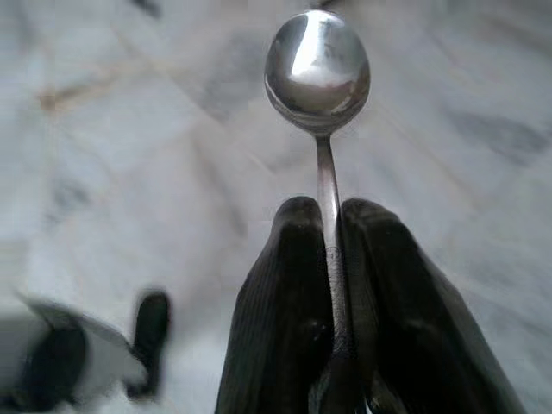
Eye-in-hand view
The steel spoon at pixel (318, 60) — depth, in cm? approx. 12.0cm
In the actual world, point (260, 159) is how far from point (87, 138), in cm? approx. 40.9cm
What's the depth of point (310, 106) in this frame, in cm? approx. 12.1cm
